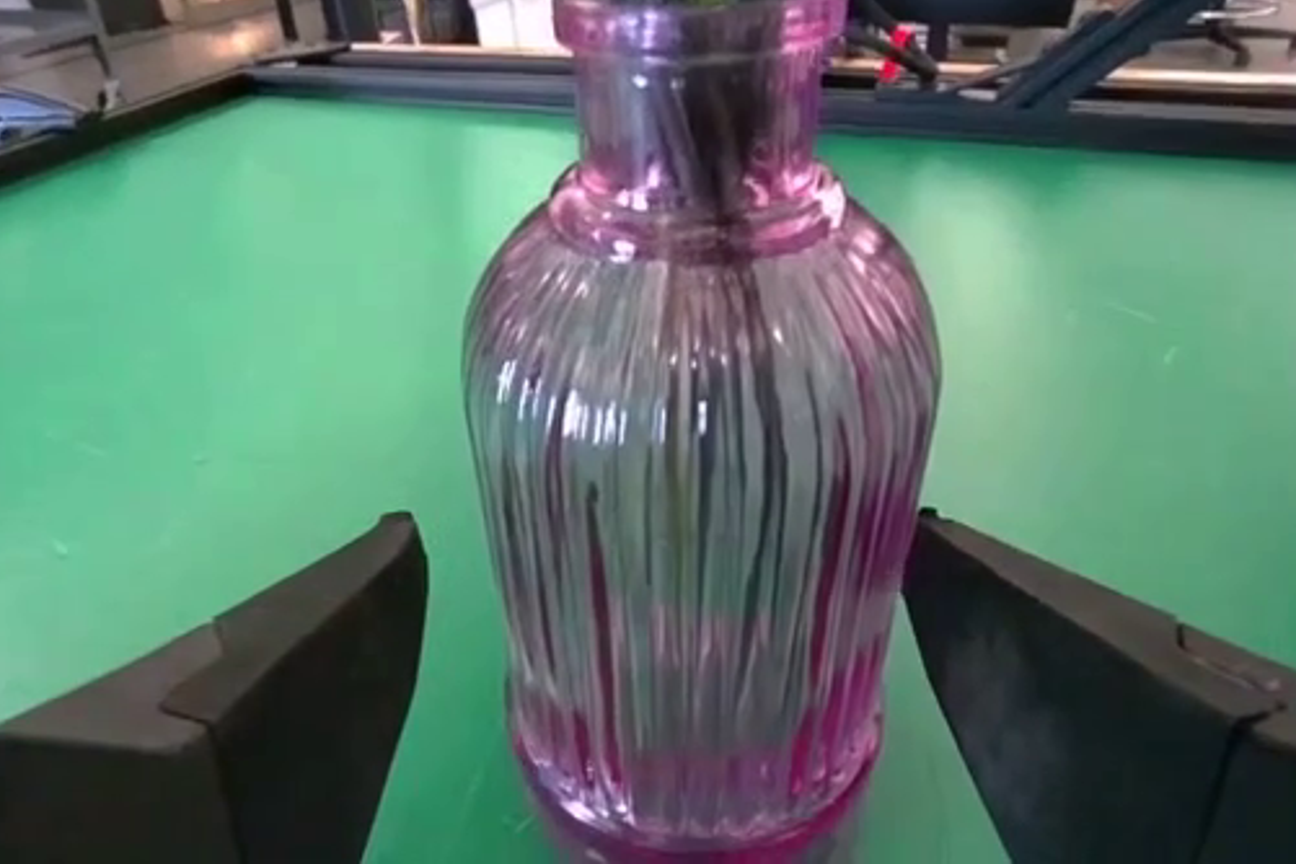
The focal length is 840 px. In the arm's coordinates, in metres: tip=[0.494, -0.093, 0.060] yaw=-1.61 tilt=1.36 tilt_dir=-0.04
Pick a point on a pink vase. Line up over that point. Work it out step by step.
Pink vase: pixel (702, 360)
Where the gripper would land: (669, 552)
Offset right in the image ≈ 0.001 m
Offset up in the image ≈ -0.013 m, ignoring height (the point only appears above the landing spot because of the viewpoint)
Image right, in the arm's axes = (cos(yaw), sin(yaw)) = (cos(-1.61), sin(-1.61)) = (-0.039, -0.999)
Image up, in the arm's axes = (-sin(yaw), cos(yaw)) = (0.999, -0.039)
Move = offset right × image right + offset up × image up = 0.001 × (-0.039, -0.999) + (-0.013) × (0.999, -0.039) = (-0.013, 0.000) m
Target = tip + move = (0.494, -0.093) + (-0.013, 0.000) = (0.481, -0.093) m
Distance to move = √((-0.013)² + 0.000²) = 0.013 m
Lined up before the move (within 0.02 m)? 0.013 < 0.02, so yes
